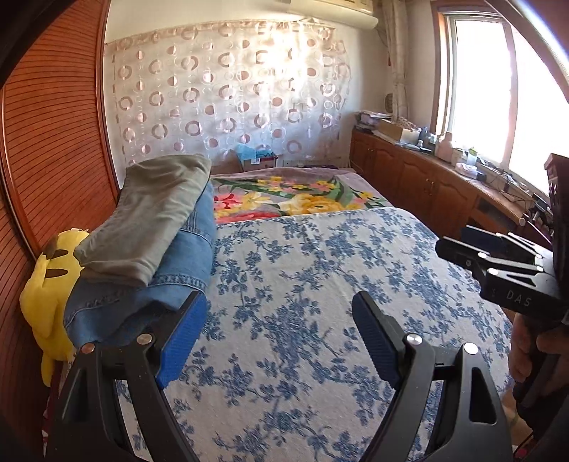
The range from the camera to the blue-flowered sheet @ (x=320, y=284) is 0.301 meters.
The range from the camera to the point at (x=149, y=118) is 1.506 meters.
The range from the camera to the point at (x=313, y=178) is 1.345 meters.
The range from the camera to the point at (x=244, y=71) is 1.501 meters.
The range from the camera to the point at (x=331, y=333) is 0.237 meters.
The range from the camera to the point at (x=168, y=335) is 0.071 meters.
